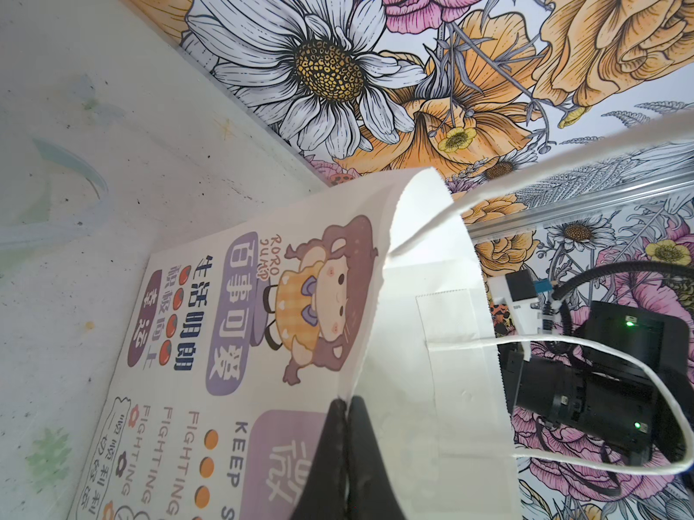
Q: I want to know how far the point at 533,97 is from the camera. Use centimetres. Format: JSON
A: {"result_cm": 44.6}
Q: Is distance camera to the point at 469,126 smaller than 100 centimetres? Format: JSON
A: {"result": true}
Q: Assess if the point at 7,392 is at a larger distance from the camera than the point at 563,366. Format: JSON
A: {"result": false}
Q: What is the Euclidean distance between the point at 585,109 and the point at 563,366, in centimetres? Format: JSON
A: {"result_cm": 40.4}
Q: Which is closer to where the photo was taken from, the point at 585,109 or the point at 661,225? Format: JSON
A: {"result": "point at 585,109"}
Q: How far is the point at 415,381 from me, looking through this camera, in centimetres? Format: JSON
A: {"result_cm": 25.6}
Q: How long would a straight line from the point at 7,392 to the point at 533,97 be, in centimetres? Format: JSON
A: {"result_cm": 65.4}
